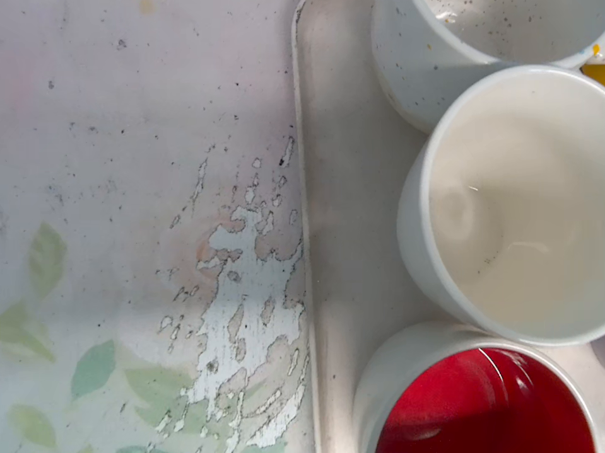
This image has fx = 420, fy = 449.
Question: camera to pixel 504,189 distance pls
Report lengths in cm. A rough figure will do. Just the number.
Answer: 20

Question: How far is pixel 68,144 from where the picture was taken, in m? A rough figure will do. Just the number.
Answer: 0.24

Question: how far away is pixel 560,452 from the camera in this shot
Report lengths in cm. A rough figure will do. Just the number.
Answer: 15

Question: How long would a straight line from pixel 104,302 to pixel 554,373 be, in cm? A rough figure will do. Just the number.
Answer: 20

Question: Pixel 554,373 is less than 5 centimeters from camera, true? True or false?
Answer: False.

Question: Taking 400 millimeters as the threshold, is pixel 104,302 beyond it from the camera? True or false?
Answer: False.

